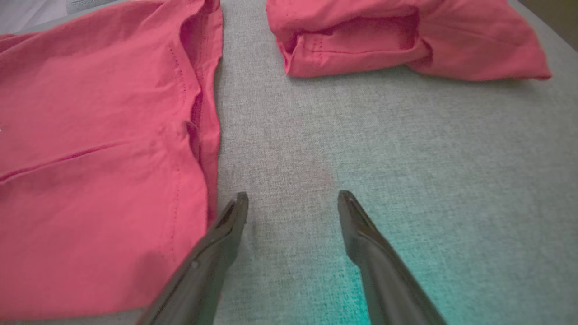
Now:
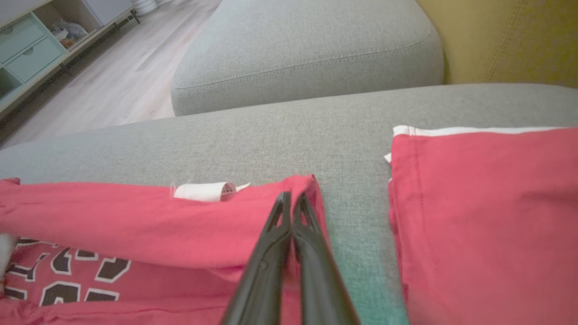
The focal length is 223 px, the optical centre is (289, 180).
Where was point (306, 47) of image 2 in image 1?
out of view
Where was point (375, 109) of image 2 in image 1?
out of view
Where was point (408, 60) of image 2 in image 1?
out of view
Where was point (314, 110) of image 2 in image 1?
out of view
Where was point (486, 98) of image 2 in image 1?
out of view
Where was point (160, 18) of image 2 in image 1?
out of view
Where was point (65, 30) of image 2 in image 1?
out of view
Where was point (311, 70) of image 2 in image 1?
out of view
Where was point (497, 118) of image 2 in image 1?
out of view
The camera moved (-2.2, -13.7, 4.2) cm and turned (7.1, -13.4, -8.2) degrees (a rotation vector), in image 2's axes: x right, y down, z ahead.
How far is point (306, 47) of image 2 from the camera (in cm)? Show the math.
In image 1: out of view, so can't triangulate
Depth by eye ≈ 39.5 cm
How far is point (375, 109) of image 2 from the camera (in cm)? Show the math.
In image 1: out of view, so can't triangulate
Depth by eye ≈ 23.4 cm
